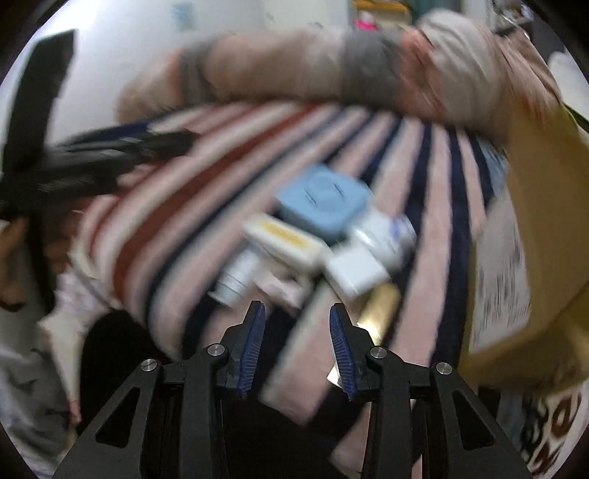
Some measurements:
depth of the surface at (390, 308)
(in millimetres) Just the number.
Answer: 158
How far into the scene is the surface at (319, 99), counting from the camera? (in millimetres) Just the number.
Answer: 526
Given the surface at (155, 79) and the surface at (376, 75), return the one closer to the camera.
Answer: surface at (376, 75)
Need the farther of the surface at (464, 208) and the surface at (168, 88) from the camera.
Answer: surface at (168, 88)
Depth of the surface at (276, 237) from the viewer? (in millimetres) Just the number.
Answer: 206
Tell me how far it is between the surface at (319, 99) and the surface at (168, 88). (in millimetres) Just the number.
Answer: 519
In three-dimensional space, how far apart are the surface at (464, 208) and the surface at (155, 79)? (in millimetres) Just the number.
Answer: 919
